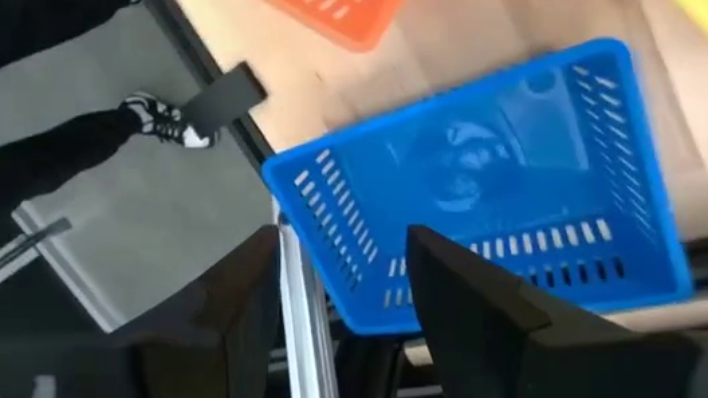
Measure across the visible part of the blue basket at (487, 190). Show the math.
Actual span ≈ 15.3 cm
Opposite edges: (313, 263), (659, 164)
Span in the image = √((659 - 313)² + (263 - 164)²) = 360 px
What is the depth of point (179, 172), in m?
1.383
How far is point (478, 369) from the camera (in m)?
0.072
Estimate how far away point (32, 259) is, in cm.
175.6
